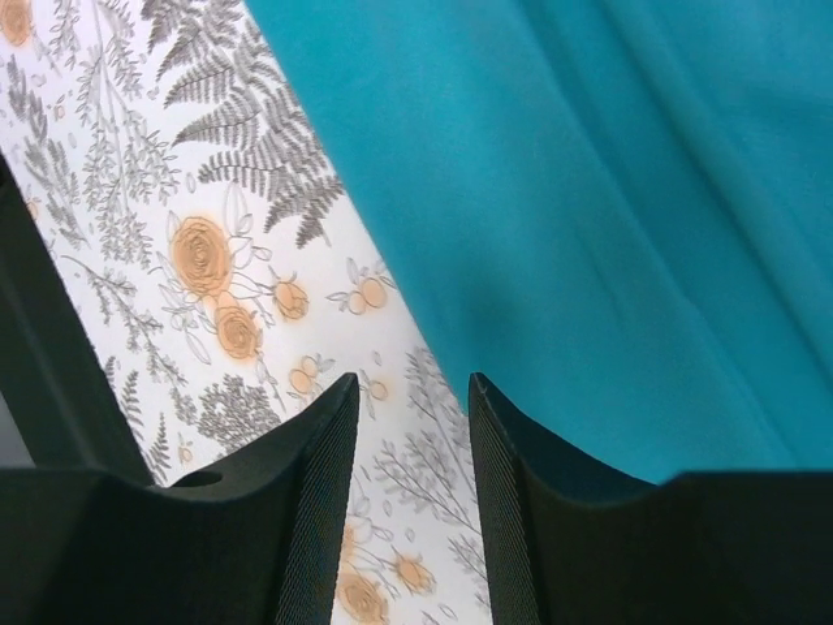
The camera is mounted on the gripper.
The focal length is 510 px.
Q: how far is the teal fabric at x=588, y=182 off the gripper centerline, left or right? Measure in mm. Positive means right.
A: 56
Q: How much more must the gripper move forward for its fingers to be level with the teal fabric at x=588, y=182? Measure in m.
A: 0.057
